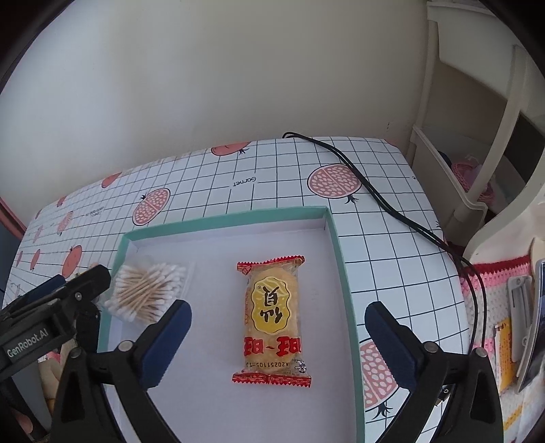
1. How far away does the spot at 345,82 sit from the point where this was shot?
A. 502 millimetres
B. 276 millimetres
B
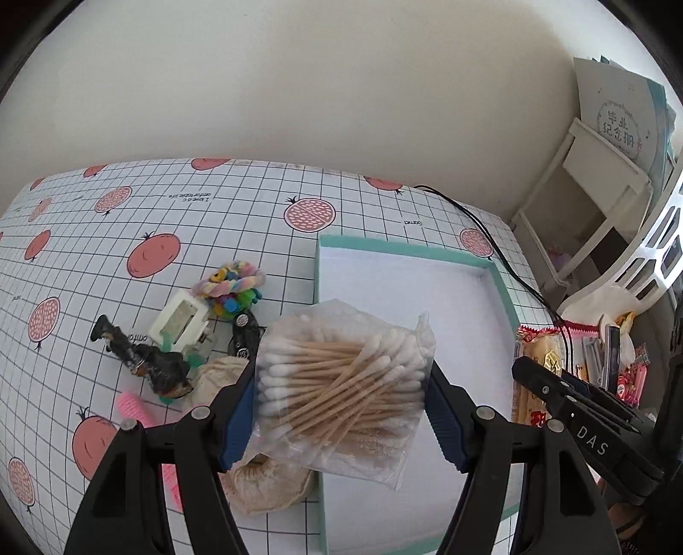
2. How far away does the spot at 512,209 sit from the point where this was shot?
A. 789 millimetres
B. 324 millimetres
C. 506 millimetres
C
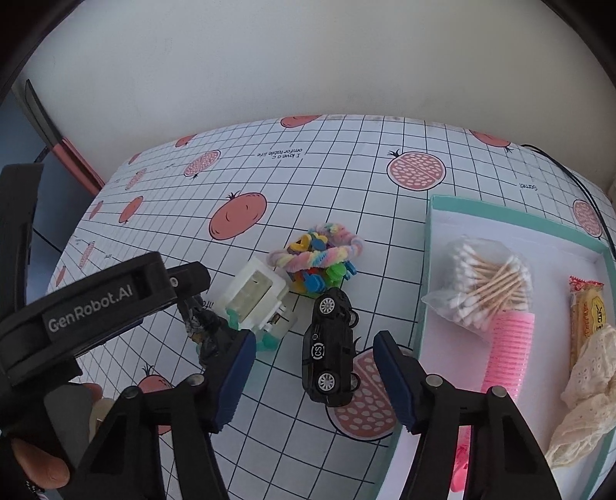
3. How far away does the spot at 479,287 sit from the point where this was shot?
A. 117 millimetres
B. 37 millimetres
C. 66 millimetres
A
